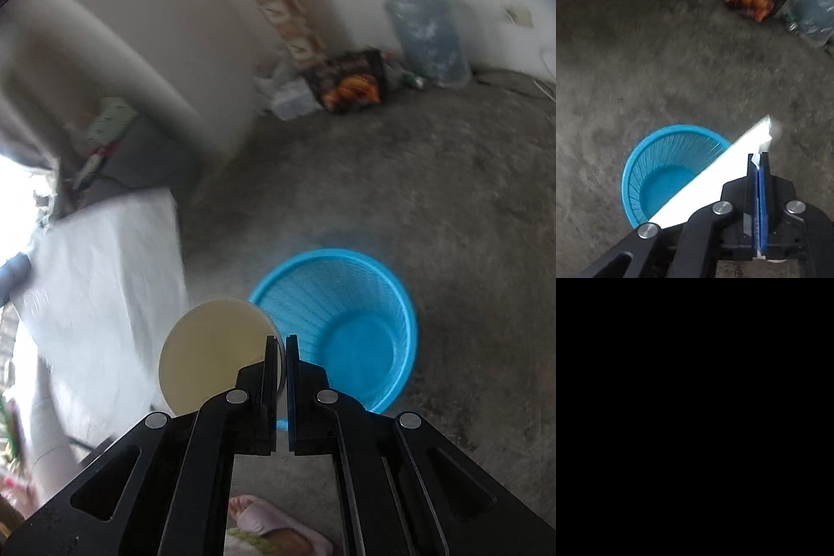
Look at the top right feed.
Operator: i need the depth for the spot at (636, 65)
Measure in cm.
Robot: 70.2 cm
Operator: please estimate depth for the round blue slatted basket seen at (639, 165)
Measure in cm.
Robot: 44.2 cm
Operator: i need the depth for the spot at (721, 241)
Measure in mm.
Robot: 77 mm
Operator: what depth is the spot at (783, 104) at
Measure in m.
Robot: 0.833 m
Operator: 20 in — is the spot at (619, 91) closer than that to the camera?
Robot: no
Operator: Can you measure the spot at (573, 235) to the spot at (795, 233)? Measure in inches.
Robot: 23.7 in
